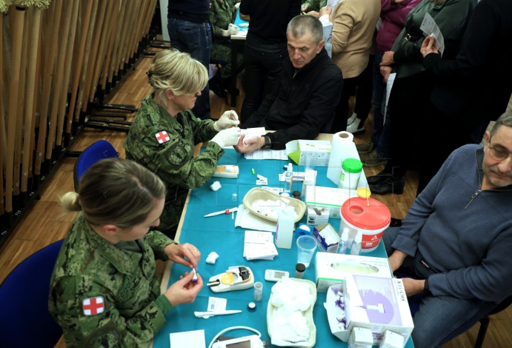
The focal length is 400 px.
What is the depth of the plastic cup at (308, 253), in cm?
169.0
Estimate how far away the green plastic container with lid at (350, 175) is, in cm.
200.6
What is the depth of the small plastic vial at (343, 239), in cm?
169.5
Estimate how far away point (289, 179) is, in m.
2.072
